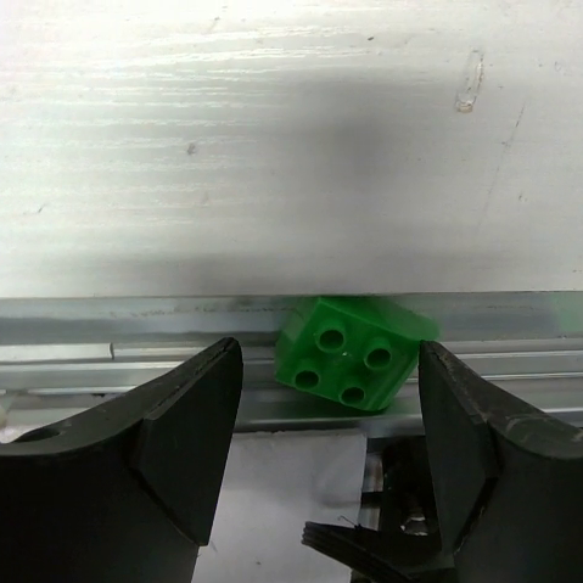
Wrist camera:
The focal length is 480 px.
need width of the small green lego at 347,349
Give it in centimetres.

4.2 centimetres.

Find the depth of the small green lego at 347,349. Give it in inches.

5.6 inches.

